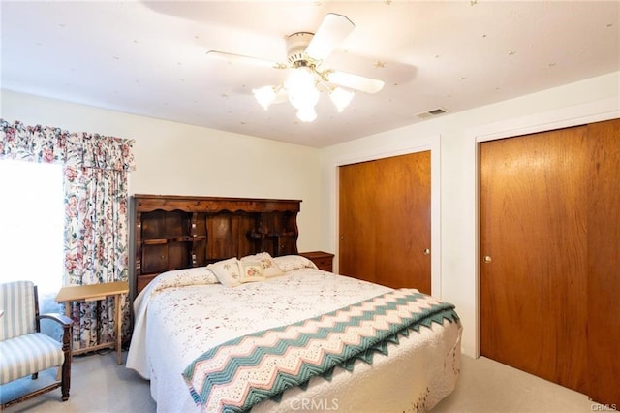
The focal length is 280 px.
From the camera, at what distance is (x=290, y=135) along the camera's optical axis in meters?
3.80

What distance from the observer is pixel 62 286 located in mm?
2676

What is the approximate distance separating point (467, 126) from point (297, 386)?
9.21ft

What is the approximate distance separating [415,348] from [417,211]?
1.91 metres

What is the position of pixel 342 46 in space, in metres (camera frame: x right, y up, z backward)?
(0.20, 0.99, -1.76)

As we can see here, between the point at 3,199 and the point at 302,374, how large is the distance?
9.75 ft

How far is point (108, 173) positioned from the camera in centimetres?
285

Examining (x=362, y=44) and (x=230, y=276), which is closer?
(x=362, y=44)

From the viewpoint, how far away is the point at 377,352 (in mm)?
1587

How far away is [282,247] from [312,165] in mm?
1429

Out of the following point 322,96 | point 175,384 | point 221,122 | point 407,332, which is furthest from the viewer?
point 221,122

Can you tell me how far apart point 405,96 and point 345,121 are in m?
0.84

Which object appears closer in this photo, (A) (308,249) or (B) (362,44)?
(B) (362,44)

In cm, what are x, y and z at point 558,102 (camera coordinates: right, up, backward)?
(205, 86, -234)

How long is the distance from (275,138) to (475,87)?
2453 millimetres

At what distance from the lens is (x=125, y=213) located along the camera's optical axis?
2.94m

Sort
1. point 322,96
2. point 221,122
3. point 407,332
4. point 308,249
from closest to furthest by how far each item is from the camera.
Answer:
point 407,332 → point 322,96 → point 221,122 → point 308,249

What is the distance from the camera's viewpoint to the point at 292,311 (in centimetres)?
204

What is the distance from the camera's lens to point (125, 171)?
9.70 feet

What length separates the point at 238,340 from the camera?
1502mm

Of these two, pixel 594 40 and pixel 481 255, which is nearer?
pixel 594 40

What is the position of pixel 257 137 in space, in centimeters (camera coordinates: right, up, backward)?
(-73, 95, -391)

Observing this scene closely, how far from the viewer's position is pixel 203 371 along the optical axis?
1294 mm
